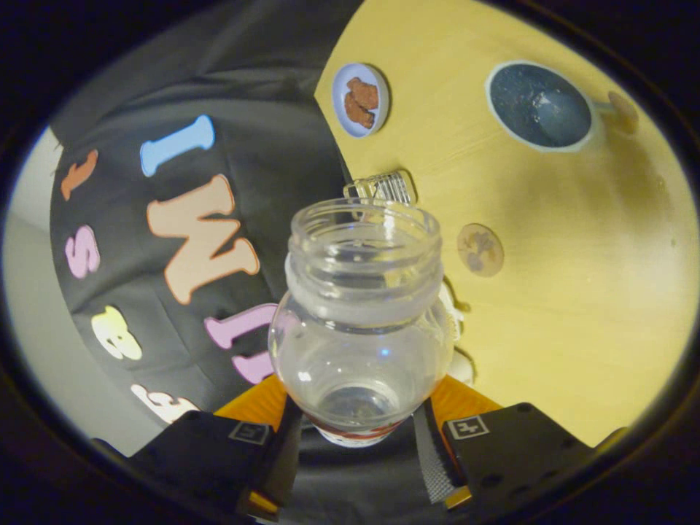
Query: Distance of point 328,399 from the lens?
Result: 7.6 cm
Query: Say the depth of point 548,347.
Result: 24.4 cm
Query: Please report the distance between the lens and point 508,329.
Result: 32.9 cm
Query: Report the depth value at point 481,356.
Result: 42.3 cm
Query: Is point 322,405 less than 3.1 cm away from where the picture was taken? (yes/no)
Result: No
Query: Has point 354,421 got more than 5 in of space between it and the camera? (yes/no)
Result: No
